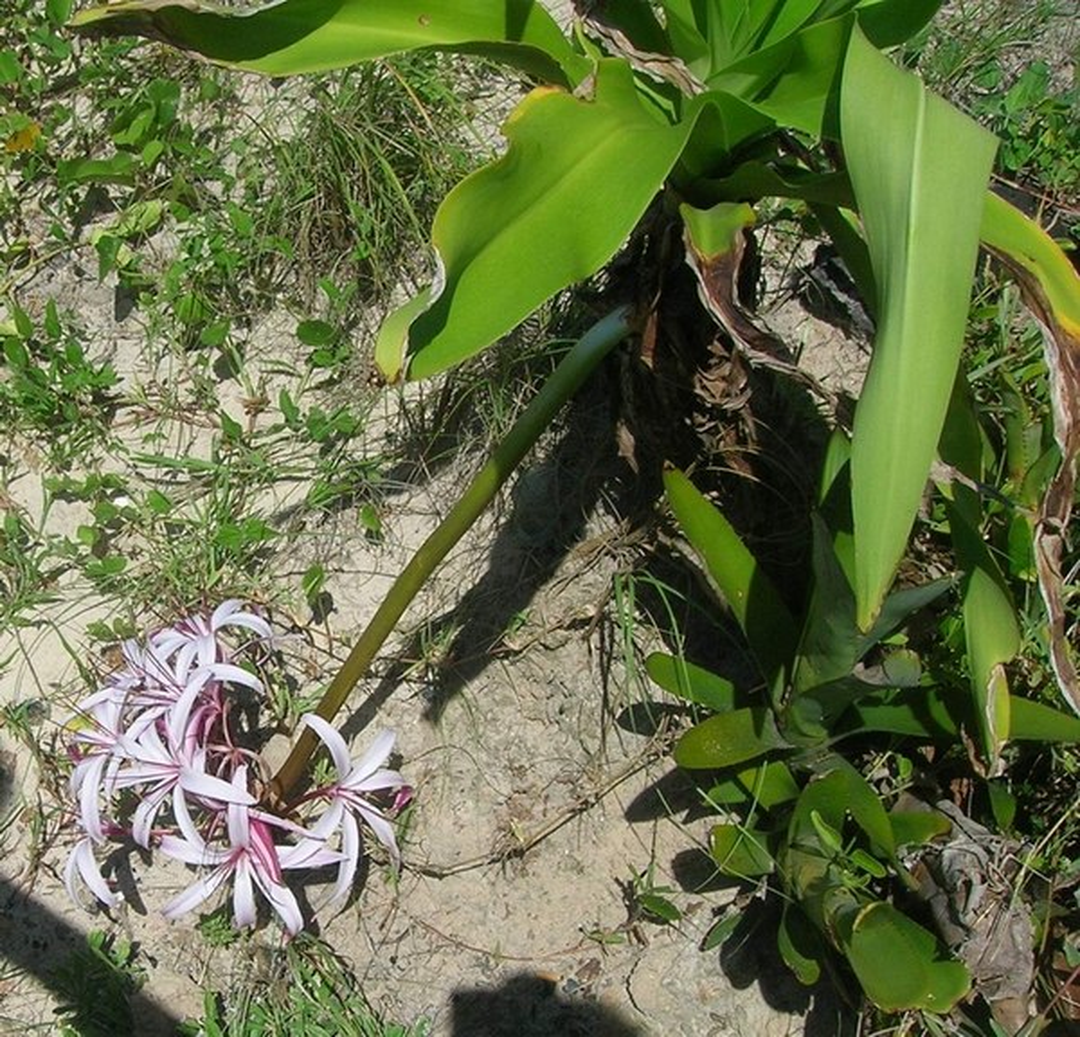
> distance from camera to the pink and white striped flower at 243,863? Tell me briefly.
About 6.8 feet.
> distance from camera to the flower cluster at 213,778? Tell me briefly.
About 6.7 feet.
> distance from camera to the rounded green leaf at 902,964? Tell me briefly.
About 6.4 feet.
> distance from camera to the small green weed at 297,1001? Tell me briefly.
About 7.2 feet.
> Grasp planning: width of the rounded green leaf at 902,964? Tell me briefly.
Probably around 0.3 feet.
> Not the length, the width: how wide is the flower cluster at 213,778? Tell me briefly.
1.2 feet
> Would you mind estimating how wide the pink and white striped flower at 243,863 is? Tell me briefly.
0.6 feet wide.
